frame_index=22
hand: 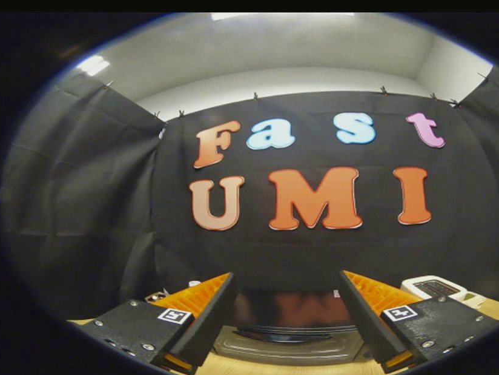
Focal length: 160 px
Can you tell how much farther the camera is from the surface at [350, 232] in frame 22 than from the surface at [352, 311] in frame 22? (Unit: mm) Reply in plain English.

Approximately 416mm.

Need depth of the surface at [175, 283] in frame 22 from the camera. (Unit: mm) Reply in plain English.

It's about 693mm away.

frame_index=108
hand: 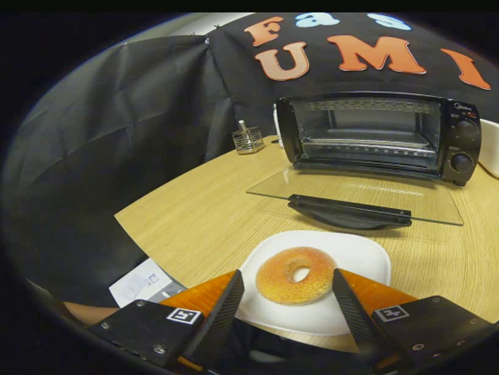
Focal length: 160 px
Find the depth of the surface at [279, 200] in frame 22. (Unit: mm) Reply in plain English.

615mm or so.

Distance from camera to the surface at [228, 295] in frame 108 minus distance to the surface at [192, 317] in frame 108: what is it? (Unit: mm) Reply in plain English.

Something like 35mm.

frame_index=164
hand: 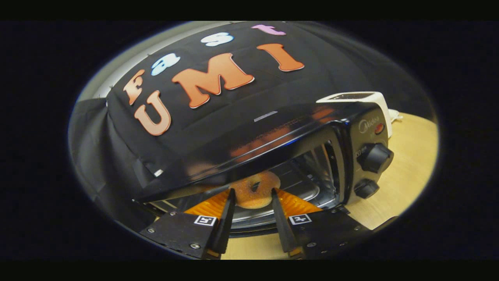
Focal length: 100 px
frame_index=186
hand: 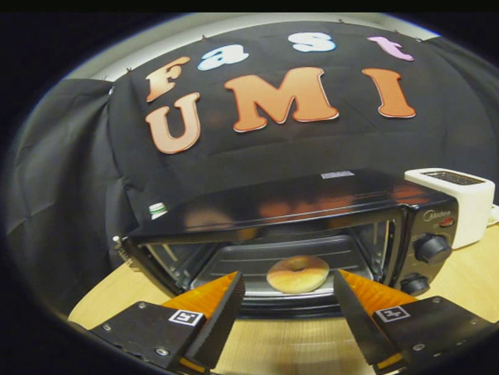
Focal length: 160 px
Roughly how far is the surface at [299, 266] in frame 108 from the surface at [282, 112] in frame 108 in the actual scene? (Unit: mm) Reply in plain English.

I'd say 311mm.

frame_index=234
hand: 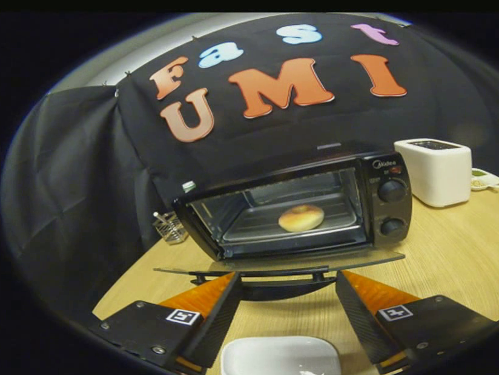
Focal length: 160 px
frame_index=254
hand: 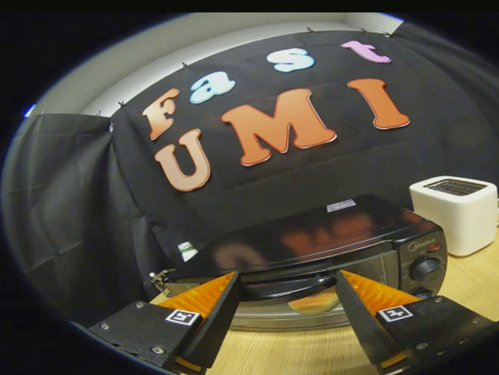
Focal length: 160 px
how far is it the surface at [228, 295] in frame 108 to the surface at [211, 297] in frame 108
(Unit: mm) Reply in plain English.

Just about 13mm.

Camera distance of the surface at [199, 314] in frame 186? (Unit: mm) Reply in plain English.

Somewhere near 64mm.

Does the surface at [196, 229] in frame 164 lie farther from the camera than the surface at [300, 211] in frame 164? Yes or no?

No.

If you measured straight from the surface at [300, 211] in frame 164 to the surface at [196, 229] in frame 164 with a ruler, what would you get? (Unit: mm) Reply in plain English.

It's about 96mm.

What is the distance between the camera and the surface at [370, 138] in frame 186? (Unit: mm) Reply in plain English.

The camera is 434mm from the surface at [370, 138] in frame 186.

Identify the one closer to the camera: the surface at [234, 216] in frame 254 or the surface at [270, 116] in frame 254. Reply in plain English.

It's the surface at [270, 116] in frame 254.

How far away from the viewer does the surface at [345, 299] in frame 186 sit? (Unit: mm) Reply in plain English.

Roughly 79mm from the viewpoint.

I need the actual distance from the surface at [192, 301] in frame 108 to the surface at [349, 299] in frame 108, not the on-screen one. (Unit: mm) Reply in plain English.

Approximately 113mm.

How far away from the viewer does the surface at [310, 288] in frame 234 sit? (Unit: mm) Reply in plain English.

It's about 112mm away.

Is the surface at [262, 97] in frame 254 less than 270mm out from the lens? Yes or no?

No.

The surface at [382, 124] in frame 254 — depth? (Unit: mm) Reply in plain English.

About 412mm from the camera.

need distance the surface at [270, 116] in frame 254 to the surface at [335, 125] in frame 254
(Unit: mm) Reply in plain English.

Around 241mm, point to point.

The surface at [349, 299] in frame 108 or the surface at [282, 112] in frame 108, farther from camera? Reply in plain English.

The surface at [282, 112] in frame 108 is further away.

